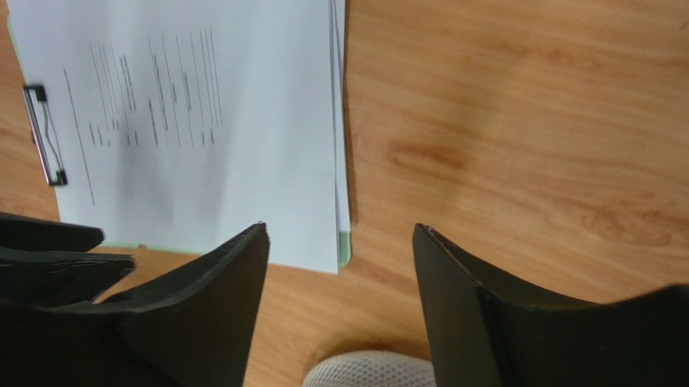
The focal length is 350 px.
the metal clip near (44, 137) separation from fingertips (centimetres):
35.1
